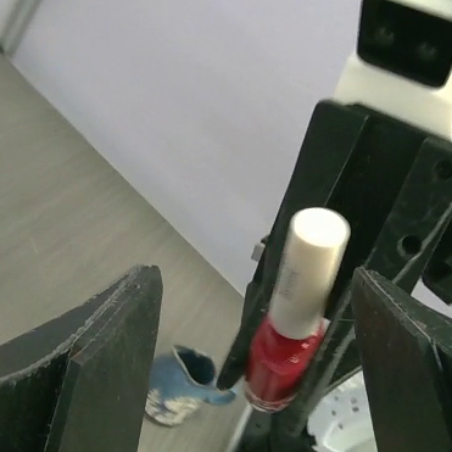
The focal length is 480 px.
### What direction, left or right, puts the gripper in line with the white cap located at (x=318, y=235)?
right

